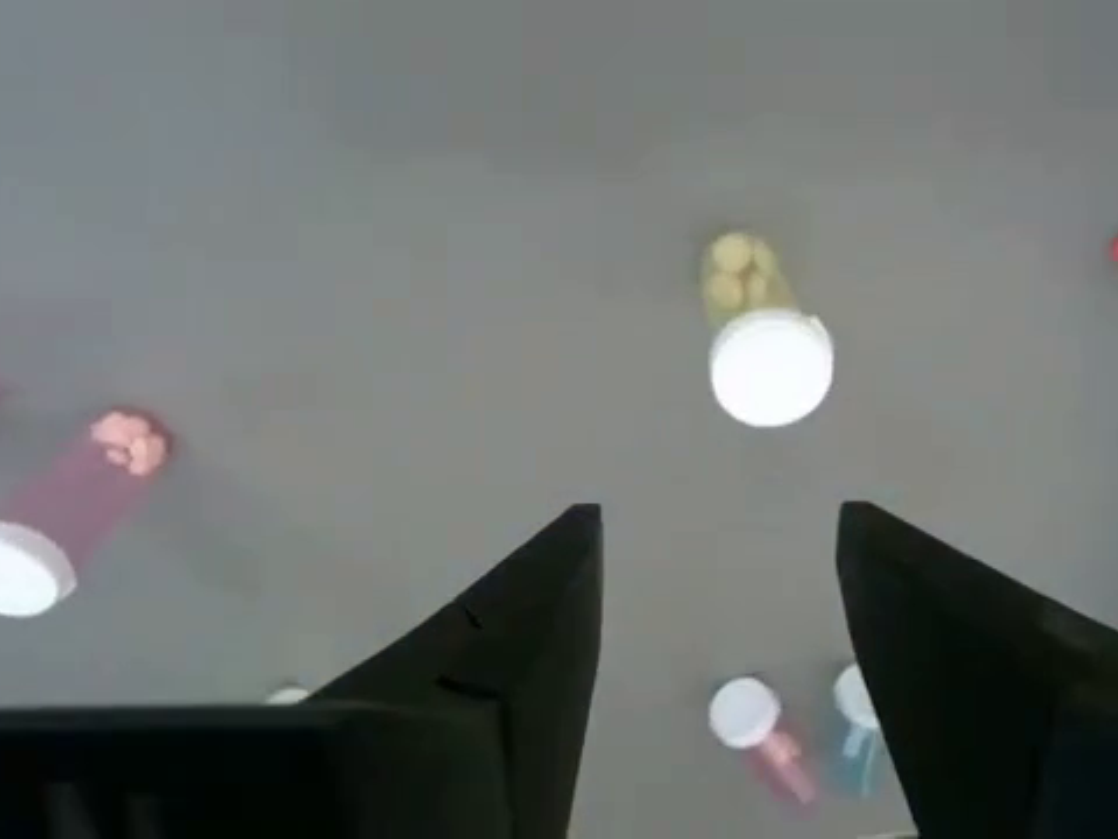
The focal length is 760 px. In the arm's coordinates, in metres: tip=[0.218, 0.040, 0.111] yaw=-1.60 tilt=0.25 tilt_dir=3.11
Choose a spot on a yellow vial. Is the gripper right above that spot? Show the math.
Yellow vial: at (765, 350)
Spot straight below the gripper: (717, 336)
Error right in the image ≈ 0.010 m
Error up in the image ≈ -0.002 m
Image right, in the arm's axes = (cos(yaw), sin(yaw)) = (cos(-1.60), sin(-1.60)) = (-0.029, -1.000)
Image up, in the arm's axes = (-sin(yaw), cos(yaw)) = (1.000, -0.029)
Move = error right * image right + error up * image up = 0.010 * (-0.029, -1.000) + (-0.002) * (1.000, -0.029) = (-0.002, -0.010) m
Goal = tip + move = (0.218, 0.040) + (-0.002, -0.010) = (0.216, 0.030) m
Length of the move = sqrt((-0.002)^2 + (-0.010)^2) = 0.010 m
Lined up (within 0.02 m)? 0.010 < 0.02, so yes
